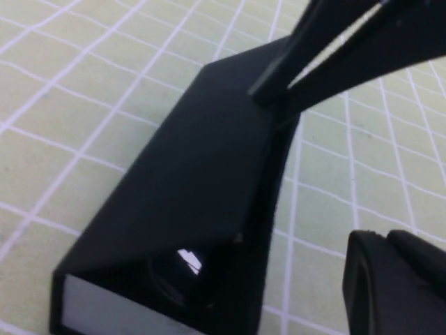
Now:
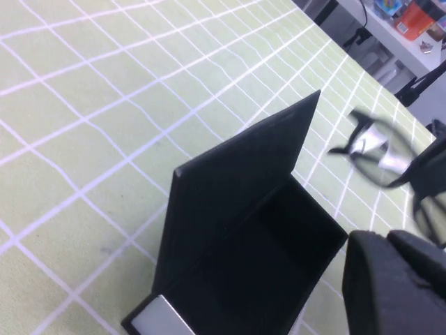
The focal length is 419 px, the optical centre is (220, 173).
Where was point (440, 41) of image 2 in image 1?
out of view
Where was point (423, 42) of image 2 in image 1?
out of view
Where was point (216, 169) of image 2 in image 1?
moved
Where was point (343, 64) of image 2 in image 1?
out of view
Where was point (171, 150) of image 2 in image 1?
[65, 99]
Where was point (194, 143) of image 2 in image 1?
[96, 84]
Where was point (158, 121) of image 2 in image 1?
[40, 72]
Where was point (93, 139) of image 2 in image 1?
out of view
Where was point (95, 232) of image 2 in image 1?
out of view
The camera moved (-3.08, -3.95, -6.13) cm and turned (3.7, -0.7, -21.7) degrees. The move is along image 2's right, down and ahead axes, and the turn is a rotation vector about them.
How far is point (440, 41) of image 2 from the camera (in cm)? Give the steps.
Same point in image 1: out of view, so can't triangulate
Depth ≈ 148.1 cm
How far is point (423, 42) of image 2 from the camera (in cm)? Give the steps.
Same point in image 1: out of view, so can't triangulate
Depth ≈ 127.9 cm
